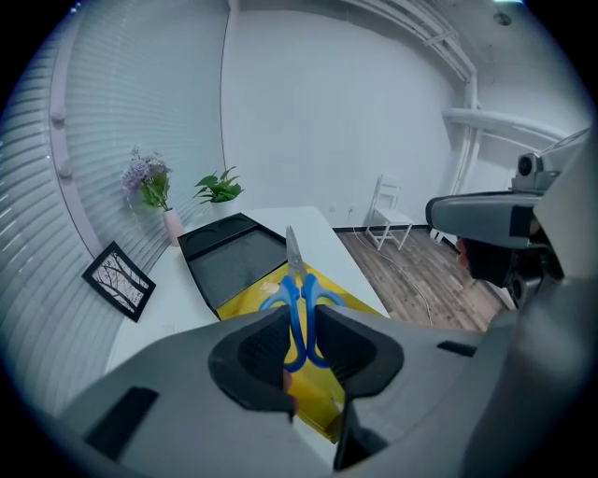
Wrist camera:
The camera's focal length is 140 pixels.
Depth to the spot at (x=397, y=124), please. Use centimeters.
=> The distance from the camera to the spot at (x=397, y=124) is 118.3cm.
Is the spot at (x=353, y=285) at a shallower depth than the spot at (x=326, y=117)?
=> Yes
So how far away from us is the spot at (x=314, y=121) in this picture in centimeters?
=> The spot at (x=314, y=121) sits 110.8cm from the camera.
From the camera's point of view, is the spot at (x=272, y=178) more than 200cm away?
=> No
